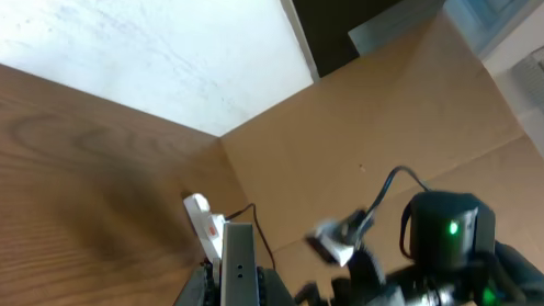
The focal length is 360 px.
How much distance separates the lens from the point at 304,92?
115.7 centimetres

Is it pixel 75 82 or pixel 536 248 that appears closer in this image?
pixel 75 82

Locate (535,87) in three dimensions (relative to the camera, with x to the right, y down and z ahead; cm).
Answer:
(206.0, -51.3, 293.8)

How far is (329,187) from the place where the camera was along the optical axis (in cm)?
111.5

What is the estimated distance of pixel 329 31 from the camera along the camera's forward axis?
3.088 feet

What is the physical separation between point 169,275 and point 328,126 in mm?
716

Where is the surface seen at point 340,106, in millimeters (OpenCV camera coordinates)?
(209, -142, 1125)

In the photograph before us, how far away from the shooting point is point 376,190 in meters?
1.078

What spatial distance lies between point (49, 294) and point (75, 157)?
0.674 ft

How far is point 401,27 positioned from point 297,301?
3.140 feet

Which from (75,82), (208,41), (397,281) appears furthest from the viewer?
(208,41)

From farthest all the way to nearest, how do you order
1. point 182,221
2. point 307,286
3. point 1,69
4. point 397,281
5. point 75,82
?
point 182,221, point 75,82, point 1,69, point 307,286, point 397,281

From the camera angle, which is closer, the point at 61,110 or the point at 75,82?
the point at 61,110

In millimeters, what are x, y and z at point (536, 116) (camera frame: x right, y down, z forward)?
(2069, -281, 2934)

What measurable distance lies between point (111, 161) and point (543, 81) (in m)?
3.375

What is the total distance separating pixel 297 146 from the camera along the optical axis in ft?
3.776

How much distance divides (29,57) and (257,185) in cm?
80.2

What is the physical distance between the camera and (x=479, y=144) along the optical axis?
3.337ft

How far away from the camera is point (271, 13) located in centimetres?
65.0

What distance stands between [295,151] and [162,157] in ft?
1.647

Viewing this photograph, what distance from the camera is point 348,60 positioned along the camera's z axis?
1122mm

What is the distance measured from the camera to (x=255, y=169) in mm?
1178

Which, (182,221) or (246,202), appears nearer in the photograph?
(182,221)
